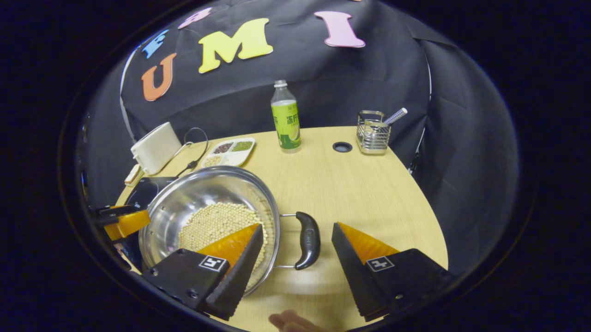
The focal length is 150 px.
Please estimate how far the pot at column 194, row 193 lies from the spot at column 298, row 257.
24.0cm.

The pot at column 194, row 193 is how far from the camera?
24.9cm.

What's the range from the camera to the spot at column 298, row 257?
17.7cm.

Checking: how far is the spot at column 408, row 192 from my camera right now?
23.3cm.

